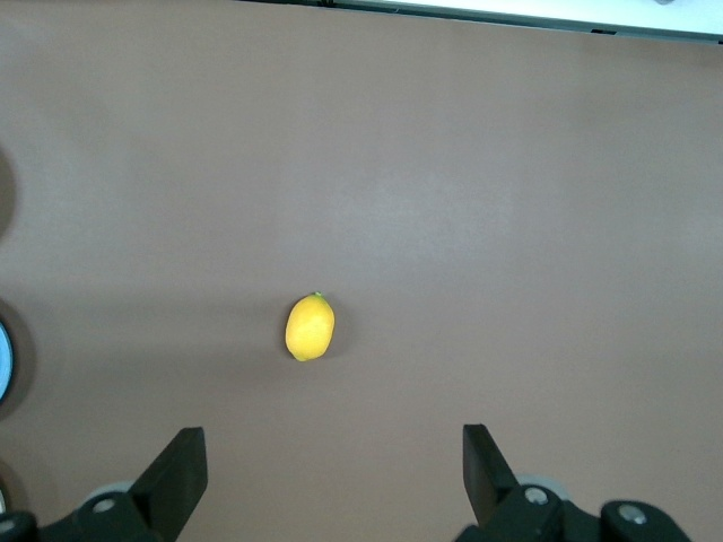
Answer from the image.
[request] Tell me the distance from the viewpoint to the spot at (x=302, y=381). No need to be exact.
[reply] 615 mm
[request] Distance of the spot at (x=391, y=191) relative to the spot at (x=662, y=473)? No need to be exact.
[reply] 593 mm
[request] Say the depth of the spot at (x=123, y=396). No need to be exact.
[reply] 599 mm
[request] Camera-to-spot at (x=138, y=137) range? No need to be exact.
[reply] 585 mm
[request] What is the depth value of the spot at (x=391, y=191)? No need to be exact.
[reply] 611 mm
